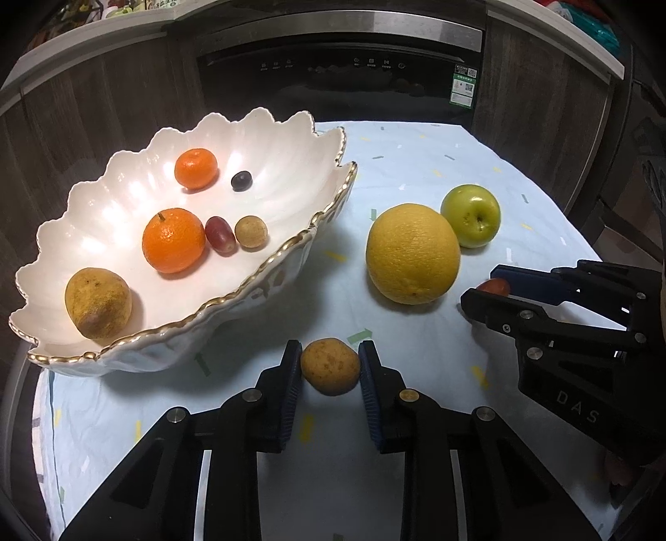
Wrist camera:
the bowl at (266, 266) distance from viewpoint:
8 cm
sensor-to-small brown fruit at (329, 366) distance:
10 cm
depth reading for pixel (310, 258):
17 cm
